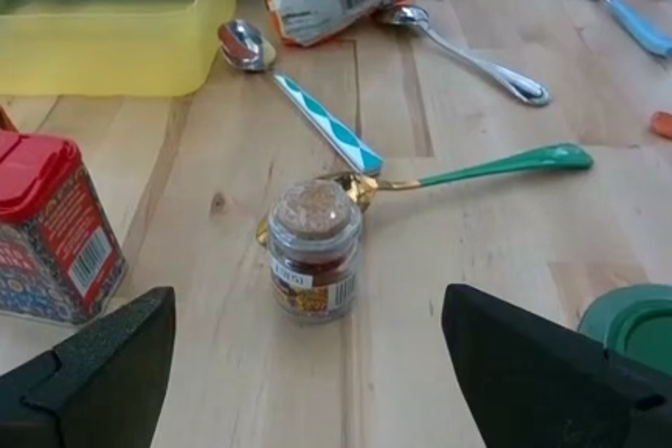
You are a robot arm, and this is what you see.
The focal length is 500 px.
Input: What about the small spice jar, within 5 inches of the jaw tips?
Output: Yes
